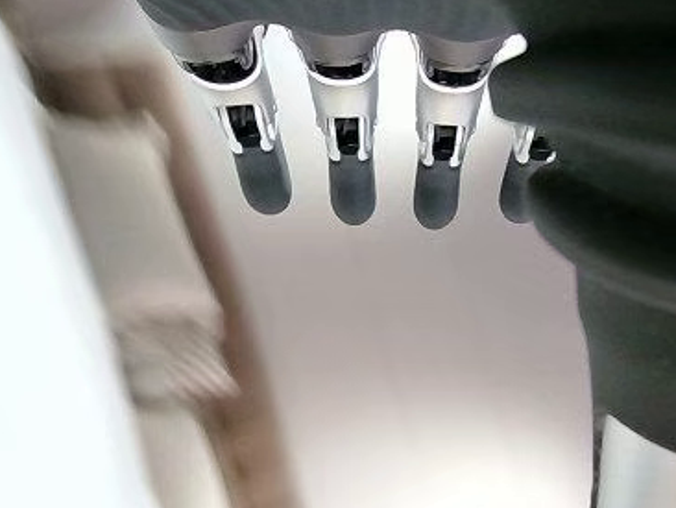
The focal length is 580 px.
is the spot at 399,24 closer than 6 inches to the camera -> Yes
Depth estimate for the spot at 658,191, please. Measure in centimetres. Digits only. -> 5.2
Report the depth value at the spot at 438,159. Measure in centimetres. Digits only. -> 13.2
